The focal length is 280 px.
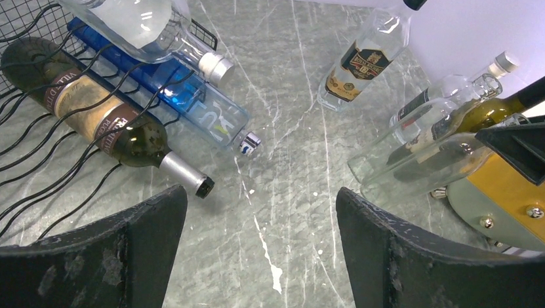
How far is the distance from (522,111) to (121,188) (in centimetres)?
55.9

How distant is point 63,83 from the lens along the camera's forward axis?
32.9 cm

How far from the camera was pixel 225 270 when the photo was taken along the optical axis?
381 mm

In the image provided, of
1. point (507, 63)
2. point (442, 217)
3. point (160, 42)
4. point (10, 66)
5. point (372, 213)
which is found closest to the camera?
point (372, 213)

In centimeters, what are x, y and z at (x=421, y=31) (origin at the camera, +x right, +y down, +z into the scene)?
(43.2, -35.5, 81.9)

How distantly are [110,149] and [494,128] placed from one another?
0.445 metres

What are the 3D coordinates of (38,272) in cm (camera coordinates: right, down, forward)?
(-4.5, 2.3, 5.4)

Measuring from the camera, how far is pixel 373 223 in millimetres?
95

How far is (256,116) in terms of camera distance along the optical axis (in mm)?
510

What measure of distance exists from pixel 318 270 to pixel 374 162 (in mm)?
230

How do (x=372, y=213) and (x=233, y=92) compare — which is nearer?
(x=372, y=213)

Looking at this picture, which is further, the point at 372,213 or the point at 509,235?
the point at 509,235

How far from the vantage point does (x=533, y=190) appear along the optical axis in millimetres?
438

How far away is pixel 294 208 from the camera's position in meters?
0.457

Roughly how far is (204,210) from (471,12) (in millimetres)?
789

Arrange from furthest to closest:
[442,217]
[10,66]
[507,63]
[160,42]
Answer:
[442,217]
[507,63]
[10,66]
[160,42]

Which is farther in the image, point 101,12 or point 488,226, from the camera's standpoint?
point 488,226

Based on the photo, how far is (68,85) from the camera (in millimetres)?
332

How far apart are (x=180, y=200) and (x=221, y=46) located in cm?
48.3

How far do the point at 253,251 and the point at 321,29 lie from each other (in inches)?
21.67

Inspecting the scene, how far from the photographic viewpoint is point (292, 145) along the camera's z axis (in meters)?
0.510

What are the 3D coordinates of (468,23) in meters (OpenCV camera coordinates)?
(0.494, -0.329, 0.709)

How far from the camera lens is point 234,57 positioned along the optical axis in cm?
55.6
